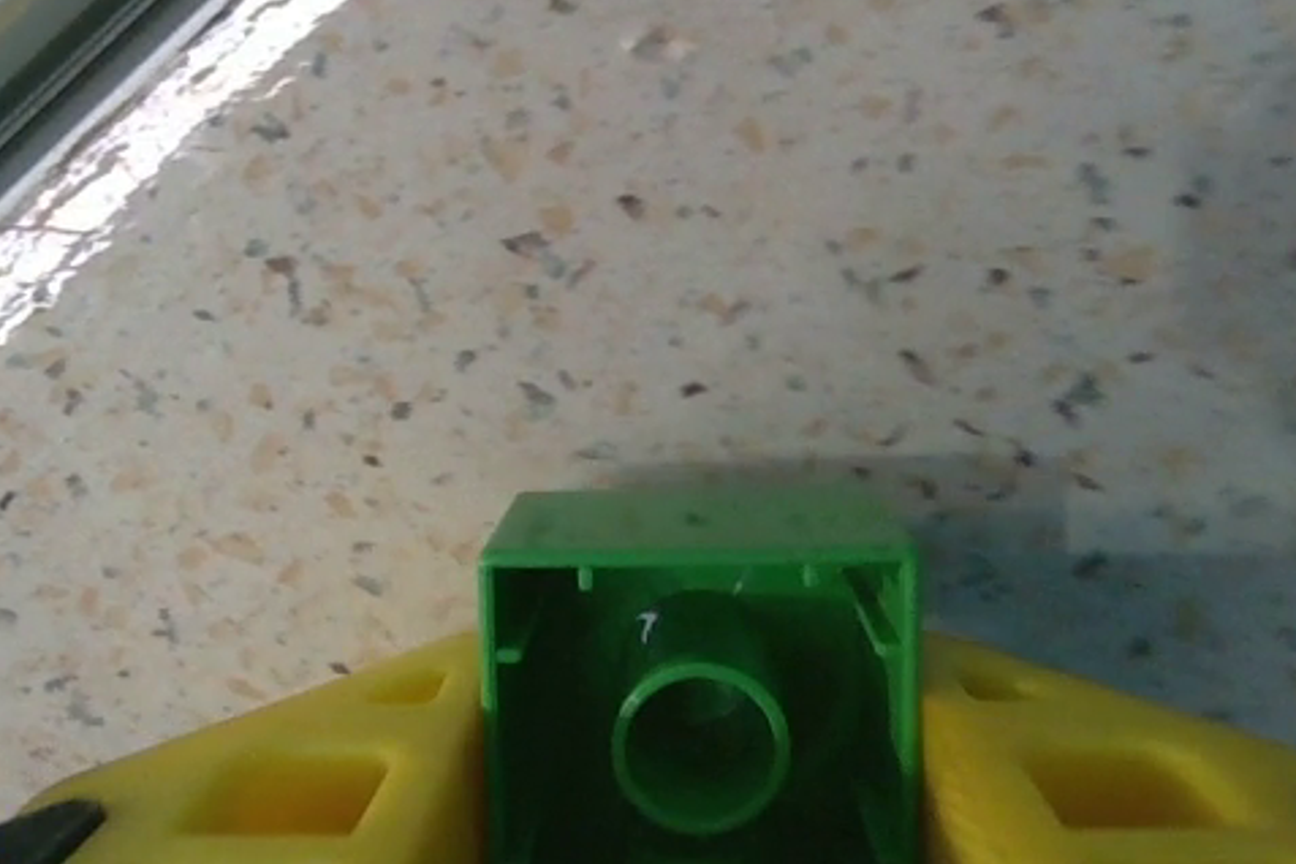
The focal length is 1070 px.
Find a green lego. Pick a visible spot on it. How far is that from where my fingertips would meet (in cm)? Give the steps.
Where the fingertips would meet: at (699, 688), depth ≈ 9.3 cm
Green lego: at (707, 650), depth ≈ 7.7 cm
Ahead = object depth - fingertip depth = 7.7 - 9.3 = -1.6 cm
Right of the fingertips ≈ 0.0 cm
Down from the fingertips ≈ -0.9 cm
Distance = √(ahead² + right² + down²) = √((-1.6)² + 0.0² + (-0.9)²) = 1.8 cm
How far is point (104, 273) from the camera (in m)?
0.100
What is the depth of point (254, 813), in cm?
7.0
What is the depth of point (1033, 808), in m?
0.062
